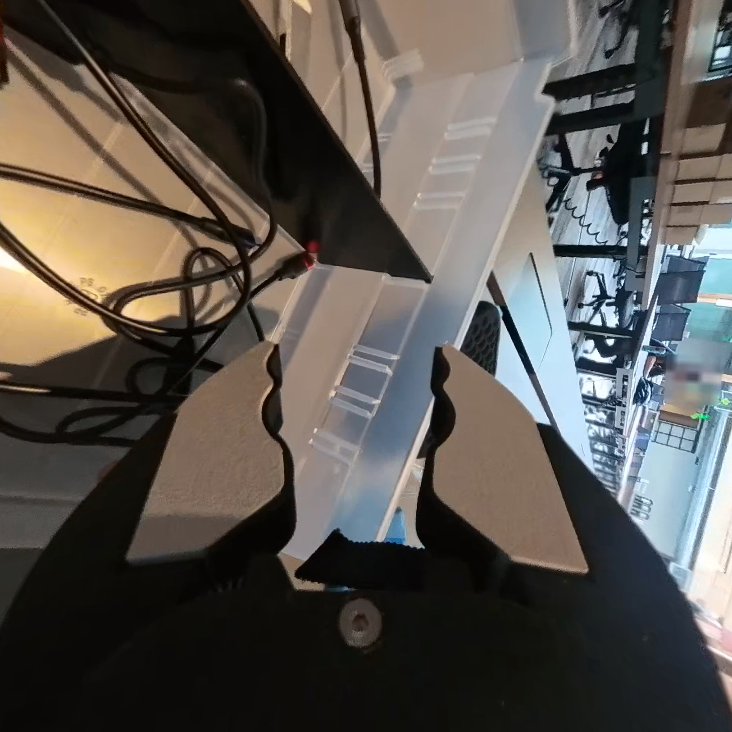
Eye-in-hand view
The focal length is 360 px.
Prompt: Tell me the distance from the viewpoint to the spot at pixel 625,376. Answer in mm. Format: JSON
Response: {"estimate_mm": 3543}

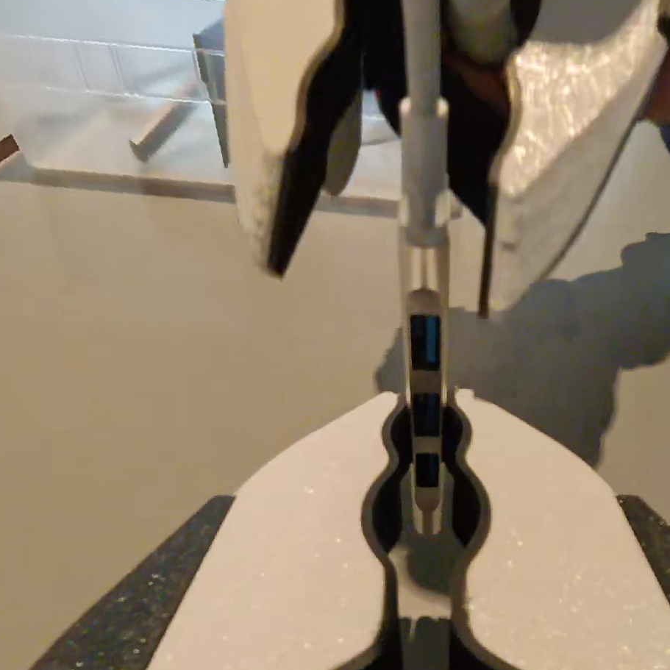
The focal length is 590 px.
Prompt: Tell me the distance from the viewpoint to the grey table at 29,432. Answer in mm. Format: JSON
Response: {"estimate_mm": 254}

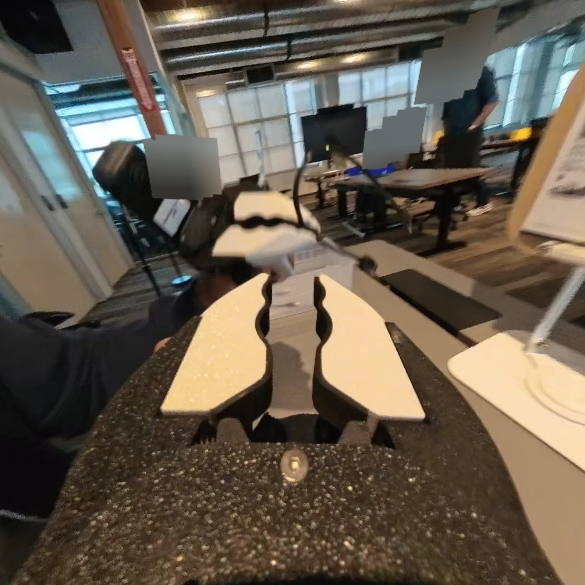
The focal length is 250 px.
Prompt: Tell me the distance from the viewpoint to the table at 293,372. Answer in mm. Format: JSON
Response: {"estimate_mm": 419}

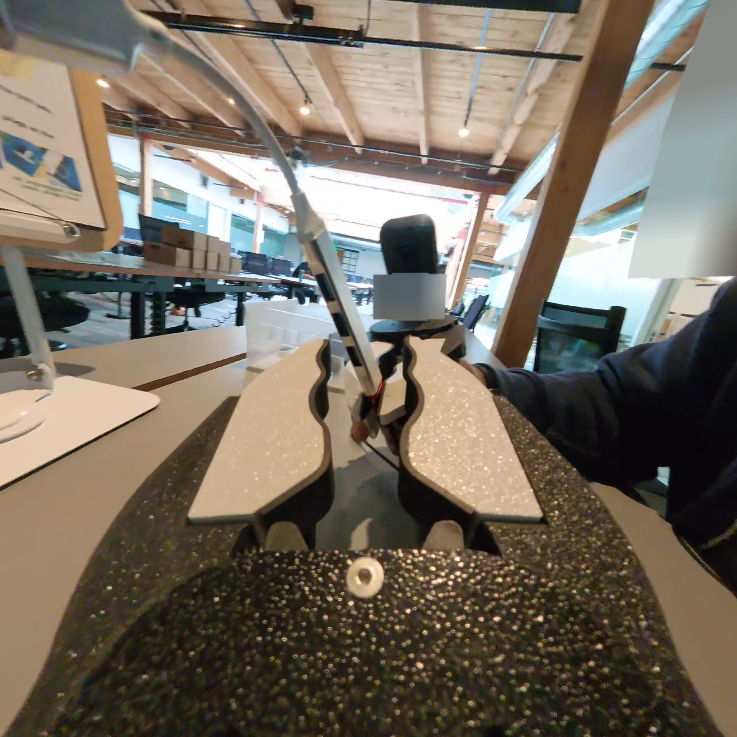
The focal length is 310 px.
Prompt: Tell me the distance from the viewpoint to the hub at 343,303. Answer in mm. Format: JSON
Response: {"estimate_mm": 128}

